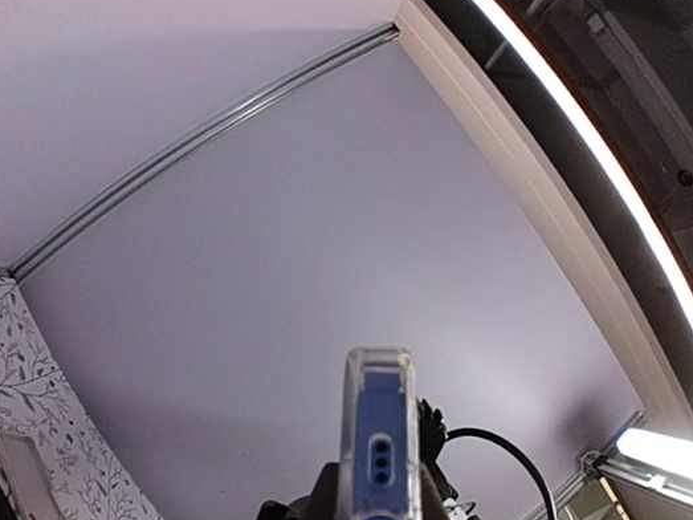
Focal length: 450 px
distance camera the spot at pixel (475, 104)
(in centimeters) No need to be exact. 245 centimeters
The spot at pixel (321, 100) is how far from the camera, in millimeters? 872 millimeters
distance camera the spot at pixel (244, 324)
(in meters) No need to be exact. 0.80 meters
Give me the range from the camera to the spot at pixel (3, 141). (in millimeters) 458 millimeters
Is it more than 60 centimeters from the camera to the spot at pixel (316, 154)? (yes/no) yes
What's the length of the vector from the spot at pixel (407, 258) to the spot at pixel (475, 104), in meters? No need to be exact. 1.94 meters
